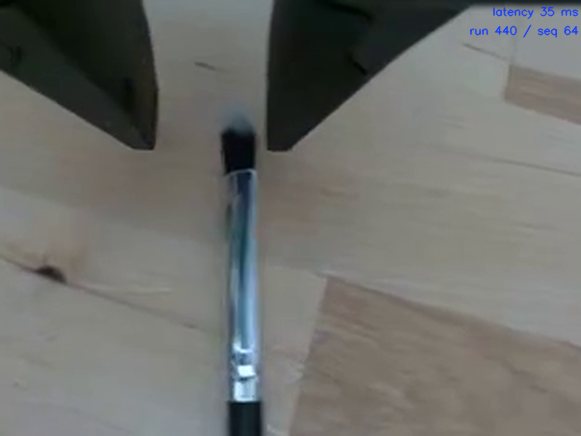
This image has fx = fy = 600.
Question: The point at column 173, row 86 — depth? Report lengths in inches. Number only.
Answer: 4.5

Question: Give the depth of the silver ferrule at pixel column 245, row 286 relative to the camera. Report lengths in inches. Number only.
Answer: 4.3

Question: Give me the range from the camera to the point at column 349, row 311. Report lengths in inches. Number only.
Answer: 4.4

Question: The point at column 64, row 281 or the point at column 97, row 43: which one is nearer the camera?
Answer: point at column 97, row 43

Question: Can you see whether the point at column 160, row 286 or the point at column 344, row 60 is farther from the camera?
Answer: point at column 160, row 286

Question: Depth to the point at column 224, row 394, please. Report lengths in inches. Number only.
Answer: 4.1

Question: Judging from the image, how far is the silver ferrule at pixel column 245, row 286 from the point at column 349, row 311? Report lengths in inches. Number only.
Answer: 0.8

